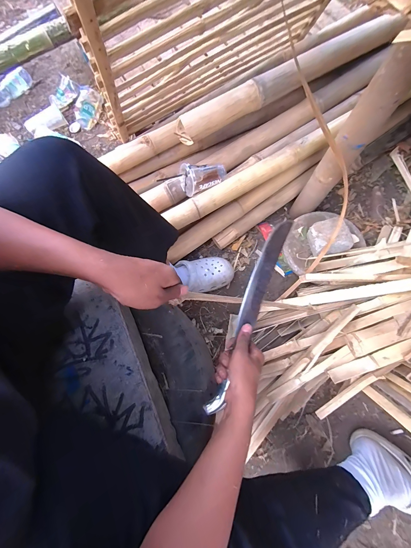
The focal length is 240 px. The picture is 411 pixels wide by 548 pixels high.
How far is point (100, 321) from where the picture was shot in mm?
503

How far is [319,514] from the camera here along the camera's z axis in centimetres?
44.7

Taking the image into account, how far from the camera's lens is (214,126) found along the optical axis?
0.701 meters

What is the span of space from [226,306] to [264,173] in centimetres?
42.3

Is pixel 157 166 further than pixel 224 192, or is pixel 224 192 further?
pixel 157 166

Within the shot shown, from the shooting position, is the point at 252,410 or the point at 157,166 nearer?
the point at 252,410

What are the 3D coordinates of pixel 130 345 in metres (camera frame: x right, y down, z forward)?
(-0.152, 0.145, 0.491)

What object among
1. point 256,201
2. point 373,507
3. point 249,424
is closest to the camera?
point 249,424

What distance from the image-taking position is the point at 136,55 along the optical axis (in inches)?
20.25

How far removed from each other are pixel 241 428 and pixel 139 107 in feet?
2.816

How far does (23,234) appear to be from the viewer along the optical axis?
28.0 cm

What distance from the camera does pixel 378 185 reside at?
869mm

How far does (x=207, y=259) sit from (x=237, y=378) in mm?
452

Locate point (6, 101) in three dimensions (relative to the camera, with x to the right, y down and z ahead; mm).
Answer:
(-856, -742, 1033)

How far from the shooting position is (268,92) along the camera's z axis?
71.7cm

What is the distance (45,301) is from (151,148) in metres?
0.552

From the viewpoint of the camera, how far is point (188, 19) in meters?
0.505

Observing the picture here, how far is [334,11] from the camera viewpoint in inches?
40.50

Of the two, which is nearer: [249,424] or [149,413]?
[249,424]

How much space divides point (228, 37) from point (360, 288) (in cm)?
78.2

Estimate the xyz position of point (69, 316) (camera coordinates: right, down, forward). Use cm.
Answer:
(-28.6, 8.8, 50.4)

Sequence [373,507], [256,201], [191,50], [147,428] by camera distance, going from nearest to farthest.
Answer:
[147,428], [373,507], [191,50], [256,201]

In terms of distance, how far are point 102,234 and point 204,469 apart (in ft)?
1.280
